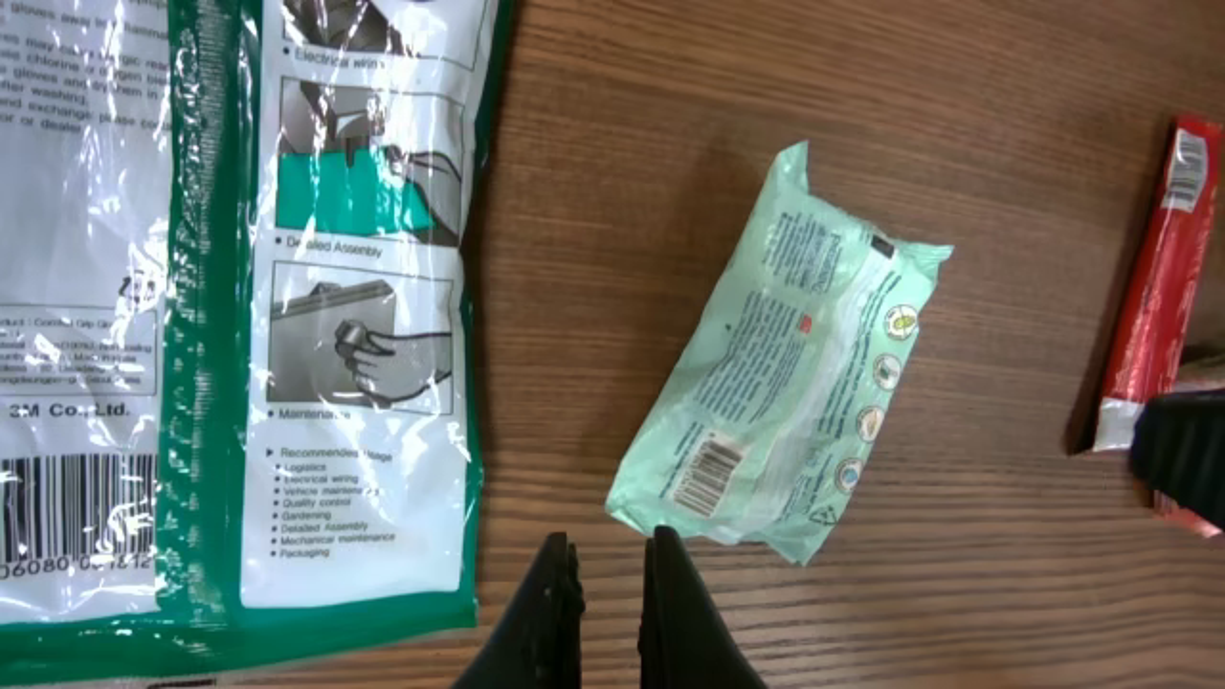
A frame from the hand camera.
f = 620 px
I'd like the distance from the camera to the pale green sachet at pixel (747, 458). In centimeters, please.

about 19.9 cm

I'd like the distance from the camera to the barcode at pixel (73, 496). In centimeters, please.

about 15.4 cm

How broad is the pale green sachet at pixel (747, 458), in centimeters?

about 7.0 cm

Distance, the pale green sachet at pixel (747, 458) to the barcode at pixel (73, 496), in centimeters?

about 18.4 cm

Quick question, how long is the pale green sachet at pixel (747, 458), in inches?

about 4.5 in

